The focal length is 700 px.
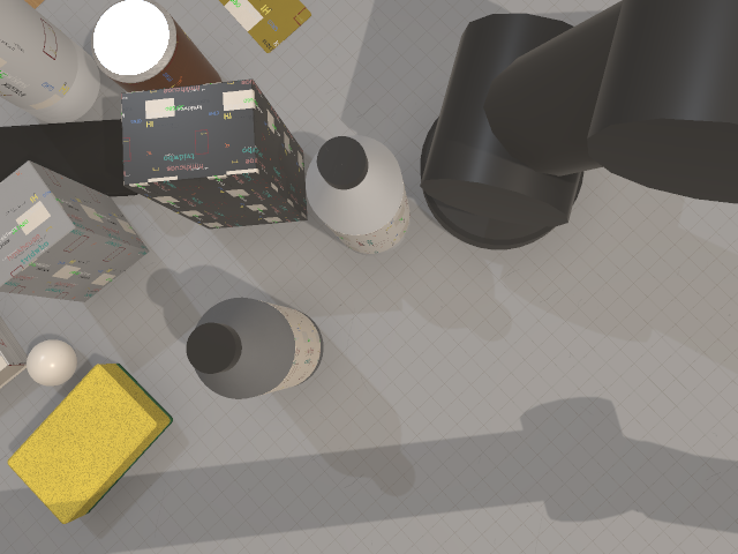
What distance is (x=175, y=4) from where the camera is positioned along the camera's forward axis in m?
0.646

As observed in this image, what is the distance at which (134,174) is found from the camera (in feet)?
1.487

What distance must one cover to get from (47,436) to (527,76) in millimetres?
470

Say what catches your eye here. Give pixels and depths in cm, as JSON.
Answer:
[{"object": "ball", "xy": [51, 362], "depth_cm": 58.5}, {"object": "bottle", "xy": [254, 347], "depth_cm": 43.8}, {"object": "box", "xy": [60, 237], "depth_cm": 49.8}, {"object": "sponge", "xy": [89, 441], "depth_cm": 57.3}]

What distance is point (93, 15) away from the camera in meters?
0.653

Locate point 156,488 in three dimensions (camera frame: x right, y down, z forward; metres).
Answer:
(-0.184, 0.183, 0.603)

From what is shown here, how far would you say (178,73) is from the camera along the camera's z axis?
534mm

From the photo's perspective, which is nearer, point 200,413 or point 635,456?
point 635,456

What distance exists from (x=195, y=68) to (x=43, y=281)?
8.02 inches

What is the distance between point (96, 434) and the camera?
573 millimetres

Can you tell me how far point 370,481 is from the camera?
0.585 meters

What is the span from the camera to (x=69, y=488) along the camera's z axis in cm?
57.1

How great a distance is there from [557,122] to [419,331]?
26.9cm

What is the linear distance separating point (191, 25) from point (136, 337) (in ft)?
0.946

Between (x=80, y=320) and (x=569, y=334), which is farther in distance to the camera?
(x=80, y=320)

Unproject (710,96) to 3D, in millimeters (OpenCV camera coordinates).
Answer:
(120, -63, 245)

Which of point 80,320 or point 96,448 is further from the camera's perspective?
point 80,320

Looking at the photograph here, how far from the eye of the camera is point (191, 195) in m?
0.492
